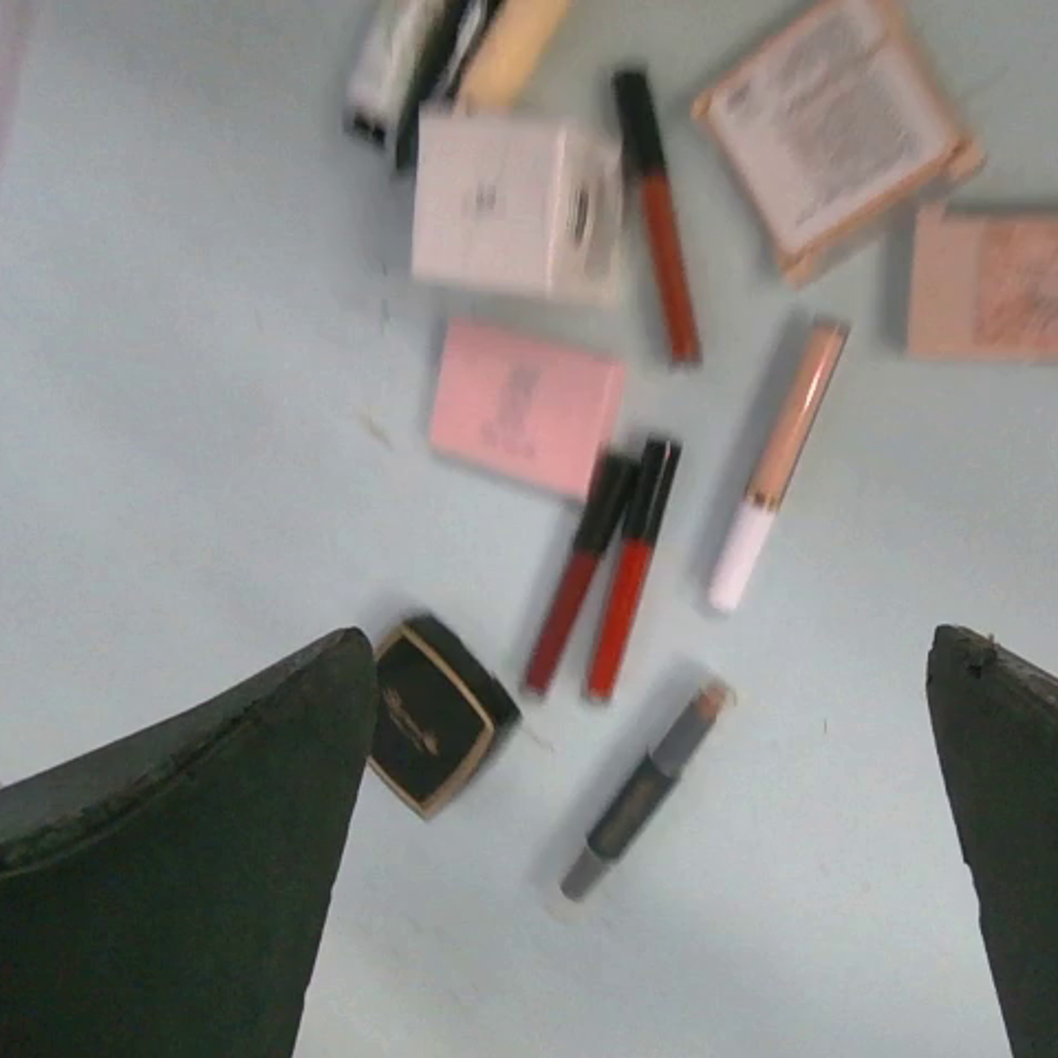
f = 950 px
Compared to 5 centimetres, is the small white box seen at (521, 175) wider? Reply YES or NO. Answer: YES
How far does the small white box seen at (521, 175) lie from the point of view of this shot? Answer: It's roughly 30.2 centimetres from the lens.
